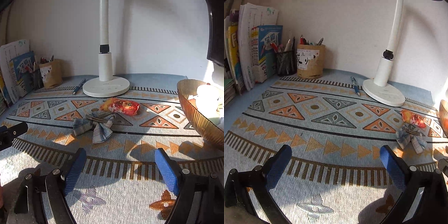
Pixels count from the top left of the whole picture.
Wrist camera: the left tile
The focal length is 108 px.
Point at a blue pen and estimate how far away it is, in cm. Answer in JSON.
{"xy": [78, 86], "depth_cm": 35.2}
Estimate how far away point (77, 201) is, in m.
0.104
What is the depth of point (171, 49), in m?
0.314
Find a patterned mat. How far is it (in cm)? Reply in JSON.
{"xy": [52, 109], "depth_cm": 26.4}
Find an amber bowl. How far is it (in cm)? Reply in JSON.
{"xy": [204, 123], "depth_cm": 12.7}
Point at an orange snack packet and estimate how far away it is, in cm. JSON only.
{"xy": [120, 106], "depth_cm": 23.3}
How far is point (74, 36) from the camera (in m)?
0.313
